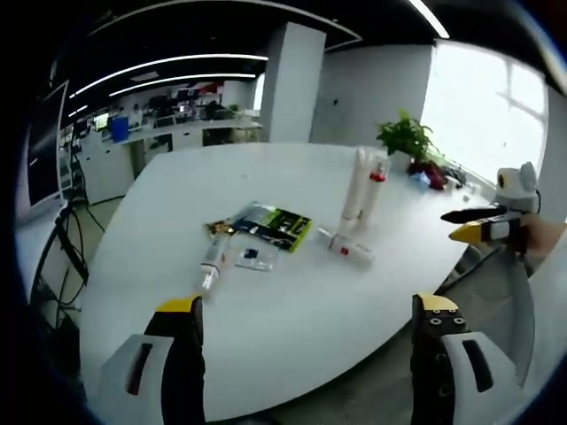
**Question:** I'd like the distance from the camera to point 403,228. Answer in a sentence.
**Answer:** Relative to the camera, point 403,228 sits at a depth of 45 cm.

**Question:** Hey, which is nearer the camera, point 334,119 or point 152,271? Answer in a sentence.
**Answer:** For point 334,119 versus point 152,271, closer to the camera is point 152,271.

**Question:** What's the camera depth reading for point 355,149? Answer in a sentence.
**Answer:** The range from the camera to point 355,149 is 139 cm.

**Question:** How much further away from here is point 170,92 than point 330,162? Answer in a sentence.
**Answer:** From the camera, point 170,92 is more distant than point 330,162 by 223 cm.

